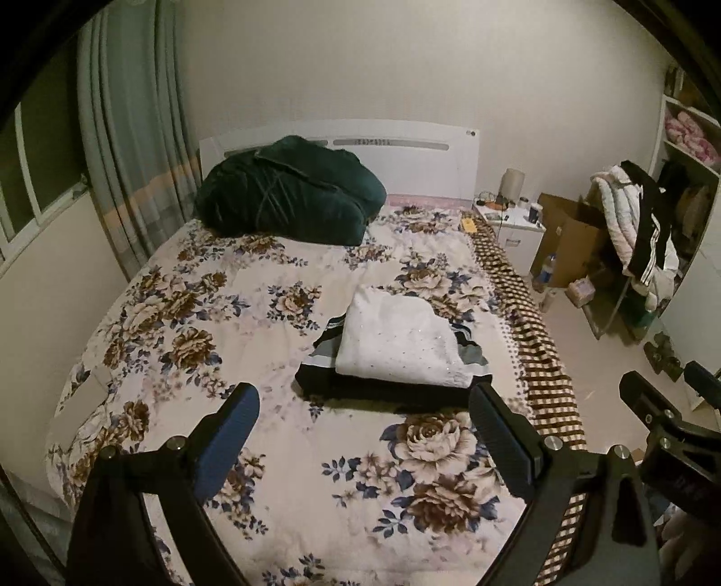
Tell me if the white garment near (394, 338) is wider than 16 inches.
Answer: no
How far back from the lens is the floral blanket near (334, 493)?
Answer: 18 inches
Roughly how far is the white garment near (394, 338) from the dark garment near (319, 379) in the actual scene?
Answer: 7 inches
